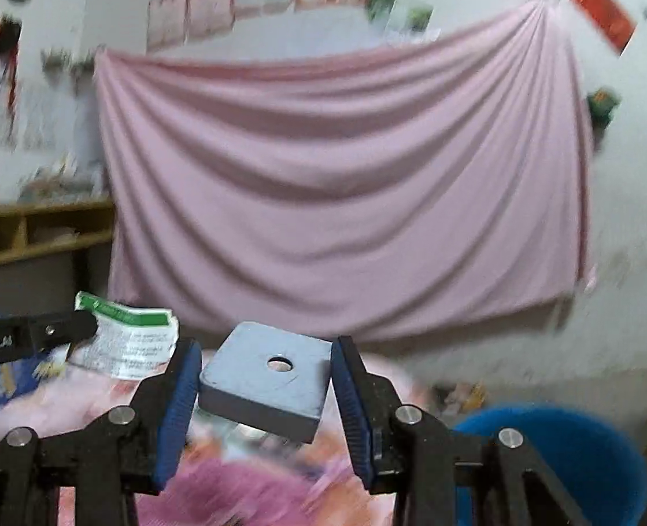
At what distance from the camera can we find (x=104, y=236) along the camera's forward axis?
1.149 meters

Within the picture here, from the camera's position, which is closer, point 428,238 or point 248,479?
point 248,479

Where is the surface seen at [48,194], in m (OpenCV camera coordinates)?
(-0.965, -0.250, 0.968)

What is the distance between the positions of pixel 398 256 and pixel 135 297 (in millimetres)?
1004

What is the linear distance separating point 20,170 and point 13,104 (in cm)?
28.7

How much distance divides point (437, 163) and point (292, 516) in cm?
110.2

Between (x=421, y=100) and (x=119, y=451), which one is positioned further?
(x=421, y=100)

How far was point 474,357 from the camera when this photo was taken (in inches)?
48.81

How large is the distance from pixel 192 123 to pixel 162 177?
0.750 ft

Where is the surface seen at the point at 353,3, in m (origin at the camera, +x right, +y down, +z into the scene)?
(0.157, -0.952, 1.061)

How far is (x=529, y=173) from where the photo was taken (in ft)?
3.391

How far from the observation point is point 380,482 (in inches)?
2.64

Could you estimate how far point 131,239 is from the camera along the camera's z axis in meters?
1.183

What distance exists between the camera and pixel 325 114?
3.607 ft

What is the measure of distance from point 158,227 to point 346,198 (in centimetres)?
67.1

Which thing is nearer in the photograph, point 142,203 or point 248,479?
point 248,479

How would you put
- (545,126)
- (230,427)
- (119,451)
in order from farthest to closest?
(545,126), (230,427), (119,451)

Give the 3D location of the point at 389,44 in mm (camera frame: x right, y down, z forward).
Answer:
(268, -764, 1078)

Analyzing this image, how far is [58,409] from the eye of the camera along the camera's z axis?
26.3 centimetres

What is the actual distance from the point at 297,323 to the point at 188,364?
1103mm

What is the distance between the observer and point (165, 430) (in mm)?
71

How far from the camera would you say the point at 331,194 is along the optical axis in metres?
1.151

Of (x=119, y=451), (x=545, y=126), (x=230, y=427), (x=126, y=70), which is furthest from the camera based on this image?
(x=126, y=70)
